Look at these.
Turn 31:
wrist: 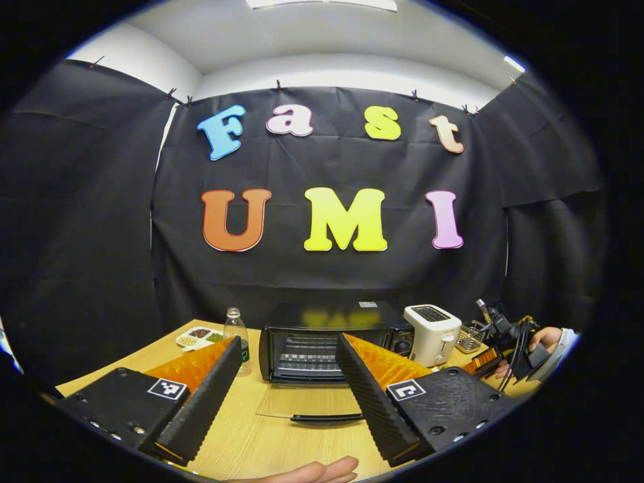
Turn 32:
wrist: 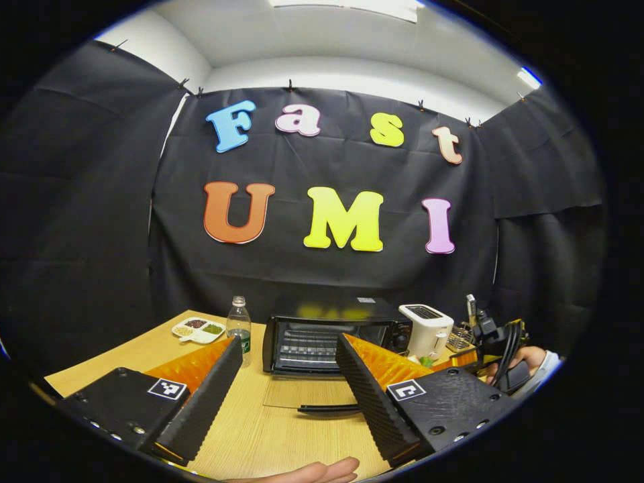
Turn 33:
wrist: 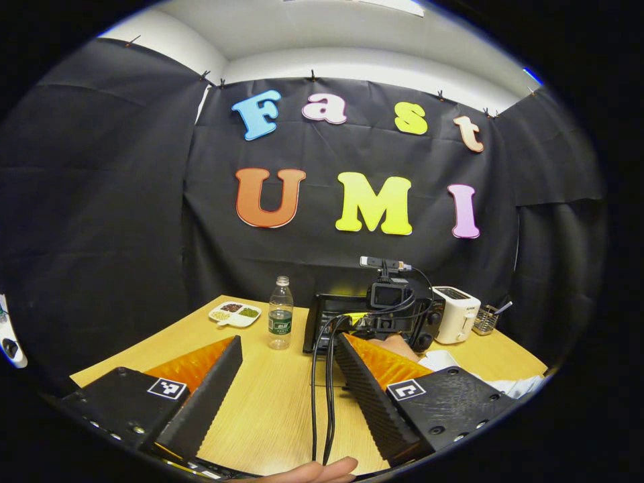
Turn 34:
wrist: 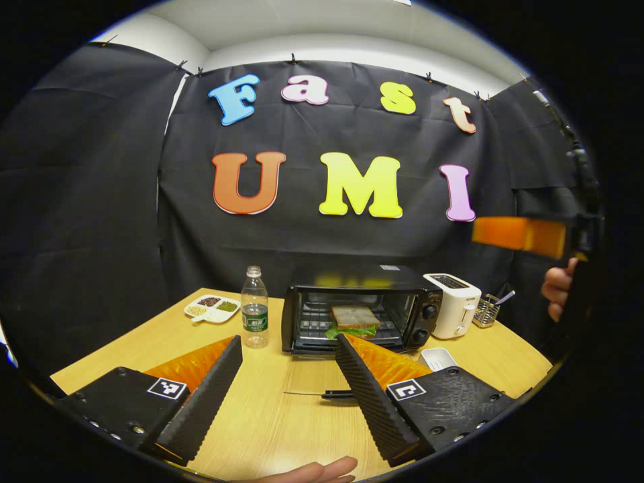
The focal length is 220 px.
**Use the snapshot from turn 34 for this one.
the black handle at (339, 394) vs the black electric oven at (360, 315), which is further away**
black electric oven

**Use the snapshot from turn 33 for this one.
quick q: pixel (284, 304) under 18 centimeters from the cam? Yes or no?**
No

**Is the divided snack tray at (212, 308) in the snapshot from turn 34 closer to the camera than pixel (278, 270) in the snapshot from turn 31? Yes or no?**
Yes

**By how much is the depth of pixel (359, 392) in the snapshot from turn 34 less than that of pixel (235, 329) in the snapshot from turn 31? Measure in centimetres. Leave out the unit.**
30.2

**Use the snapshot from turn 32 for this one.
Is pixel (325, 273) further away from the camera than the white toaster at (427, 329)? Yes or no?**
Yes

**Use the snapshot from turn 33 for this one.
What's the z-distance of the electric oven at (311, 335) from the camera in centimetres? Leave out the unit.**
43.6

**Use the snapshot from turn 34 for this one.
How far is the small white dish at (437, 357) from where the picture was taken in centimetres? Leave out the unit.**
33.6

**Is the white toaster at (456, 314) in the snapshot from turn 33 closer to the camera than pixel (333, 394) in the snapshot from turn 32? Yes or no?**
No

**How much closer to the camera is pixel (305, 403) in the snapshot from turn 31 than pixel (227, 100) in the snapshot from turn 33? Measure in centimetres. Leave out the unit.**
47.4

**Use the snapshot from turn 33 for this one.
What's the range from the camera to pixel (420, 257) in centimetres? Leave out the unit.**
84.8

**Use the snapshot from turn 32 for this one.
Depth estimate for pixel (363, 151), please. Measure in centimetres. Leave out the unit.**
90.2

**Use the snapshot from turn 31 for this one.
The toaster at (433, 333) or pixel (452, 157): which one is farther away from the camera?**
pixel (452, 157)

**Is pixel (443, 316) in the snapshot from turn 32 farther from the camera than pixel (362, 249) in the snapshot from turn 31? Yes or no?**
No

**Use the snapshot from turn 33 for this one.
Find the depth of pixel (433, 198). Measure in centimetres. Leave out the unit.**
86.9

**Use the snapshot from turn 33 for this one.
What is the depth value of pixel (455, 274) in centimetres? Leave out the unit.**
83.7

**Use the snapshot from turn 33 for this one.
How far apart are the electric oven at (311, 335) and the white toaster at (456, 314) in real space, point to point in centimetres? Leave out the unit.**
38.1

